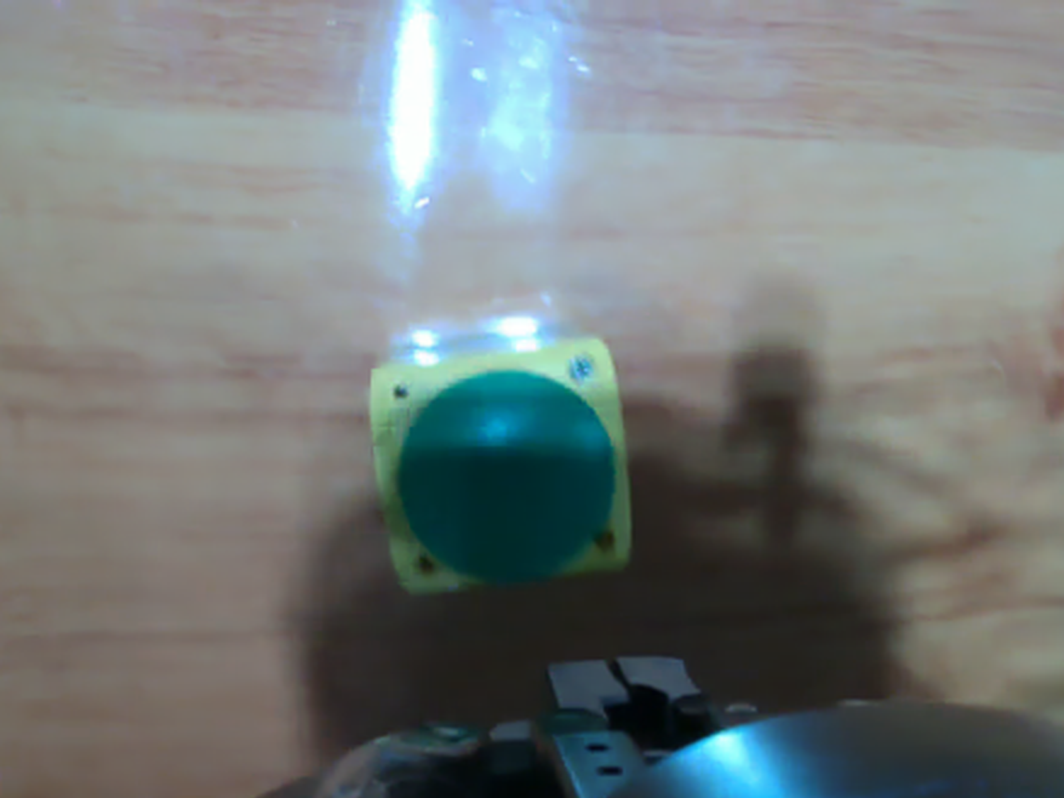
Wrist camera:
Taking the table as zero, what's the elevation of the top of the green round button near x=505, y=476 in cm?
8.8
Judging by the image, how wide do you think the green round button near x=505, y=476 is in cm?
6.0
